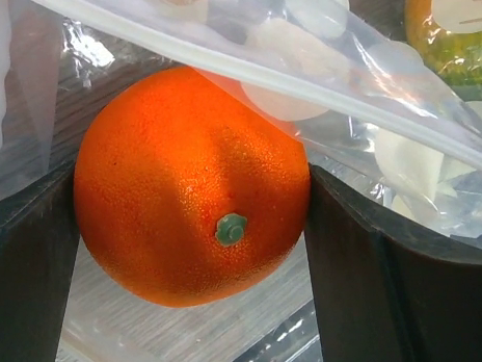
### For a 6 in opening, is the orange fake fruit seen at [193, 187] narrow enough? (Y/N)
Y

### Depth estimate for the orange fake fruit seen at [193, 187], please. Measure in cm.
About 10.7 cm.

